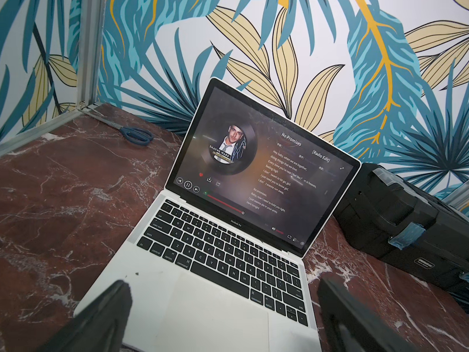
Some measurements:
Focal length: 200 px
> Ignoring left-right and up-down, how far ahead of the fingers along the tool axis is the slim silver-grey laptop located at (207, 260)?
About 15.0 centimetres, forward only.
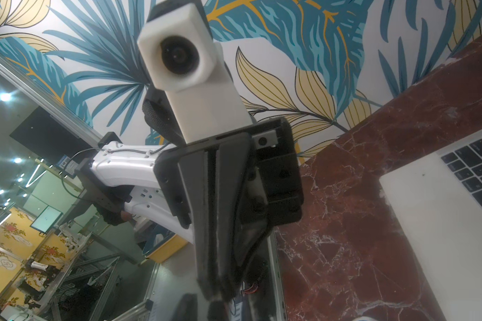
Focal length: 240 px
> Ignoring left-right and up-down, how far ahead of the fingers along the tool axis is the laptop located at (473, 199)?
About 21.7 centimetres, forward only.
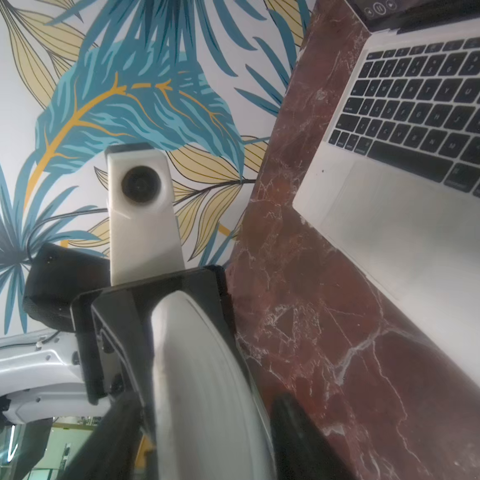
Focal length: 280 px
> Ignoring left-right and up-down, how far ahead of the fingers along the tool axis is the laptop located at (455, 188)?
About 14.7 centimetres, forward only.
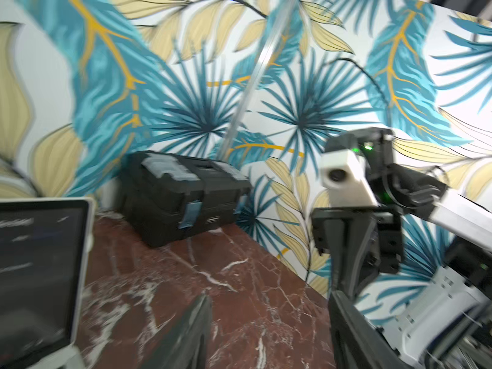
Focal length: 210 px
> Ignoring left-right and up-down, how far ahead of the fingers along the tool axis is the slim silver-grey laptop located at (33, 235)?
About 12.6 centimetres, forward only.
